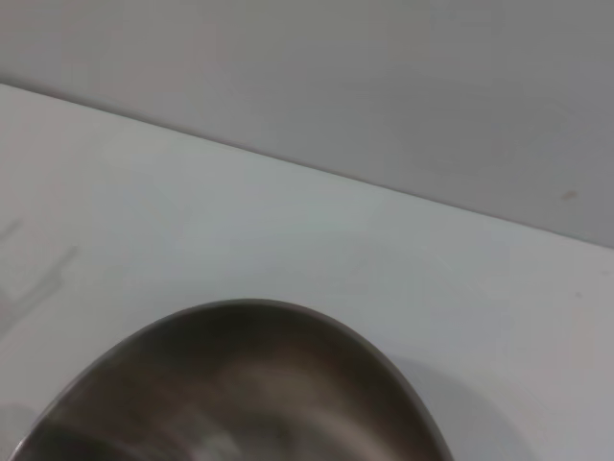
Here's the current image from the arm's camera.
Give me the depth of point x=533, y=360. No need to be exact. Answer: Roughly 34 cm
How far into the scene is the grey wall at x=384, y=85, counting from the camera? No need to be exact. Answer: Roughly 36 cm
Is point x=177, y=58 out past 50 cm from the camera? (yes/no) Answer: No
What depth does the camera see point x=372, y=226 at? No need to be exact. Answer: Roughly 42 cm
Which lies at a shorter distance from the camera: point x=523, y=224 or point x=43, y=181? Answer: Point x=523, y=224
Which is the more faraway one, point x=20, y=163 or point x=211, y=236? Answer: Point x=20, y=163
